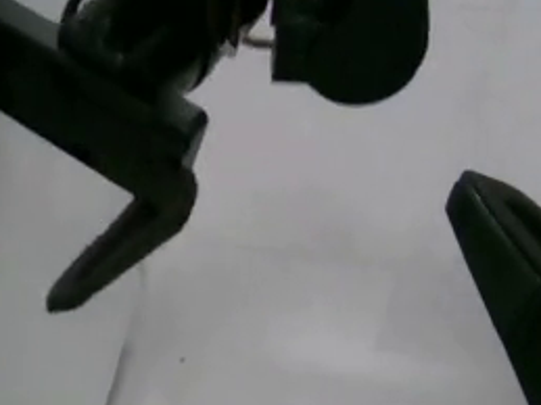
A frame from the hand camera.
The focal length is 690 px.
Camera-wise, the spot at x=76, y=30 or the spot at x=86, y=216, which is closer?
The spot at x=76, y=30 is the nearer one.
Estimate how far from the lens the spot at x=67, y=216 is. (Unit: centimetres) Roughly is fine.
About 58 cm.
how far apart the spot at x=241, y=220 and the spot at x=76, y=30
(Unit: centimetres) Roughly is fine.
Best guess: 81 cm.
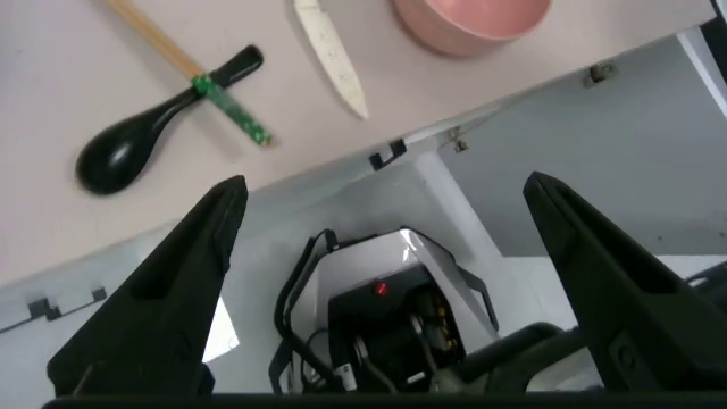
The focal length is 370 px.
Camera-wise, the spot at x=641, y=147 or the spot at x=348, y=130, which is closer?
The spot at x=348, y=130 is the nearer one.
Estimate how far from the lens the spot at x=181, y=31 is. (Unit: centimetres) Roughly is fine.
About 31 cm.
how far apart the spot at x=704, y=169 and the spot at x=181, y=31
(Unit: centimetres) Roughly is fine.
Best guess: 74 cm.
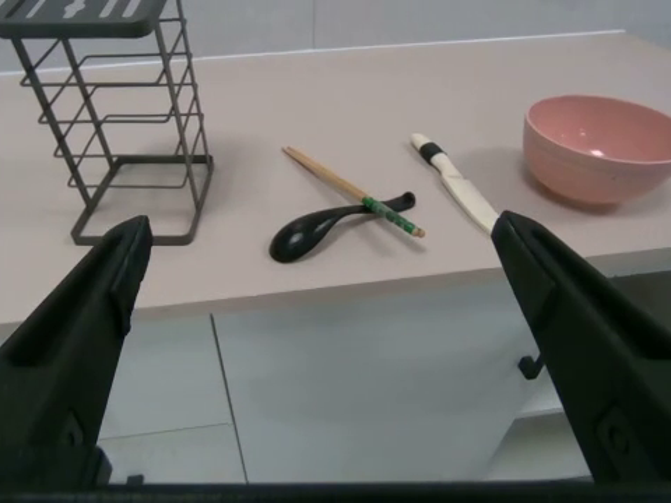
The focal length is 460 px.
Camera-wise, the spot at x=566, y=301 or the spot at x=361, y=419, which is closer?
The spot at x=566, y=301 is the nearer one.
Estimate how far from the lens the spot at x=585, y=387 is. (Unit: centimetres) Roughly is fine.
About 9 cm.
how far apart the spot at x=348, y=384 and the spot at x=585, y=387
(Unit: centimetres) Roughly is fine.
Best guess: 45 cm.
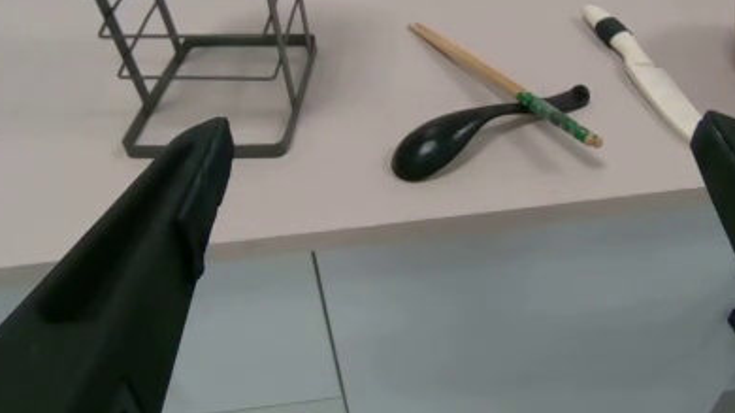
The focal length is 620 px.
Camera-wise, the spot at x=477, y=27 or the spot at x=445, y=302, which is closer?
The spot at x=445, y=302 is the nearer one.
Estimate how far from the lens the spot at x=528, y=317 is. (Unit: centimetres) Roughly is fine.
About 49 cm.
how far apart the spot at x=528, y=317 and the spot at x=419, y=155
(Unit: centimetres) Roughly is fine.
Best guess: 18 cm.
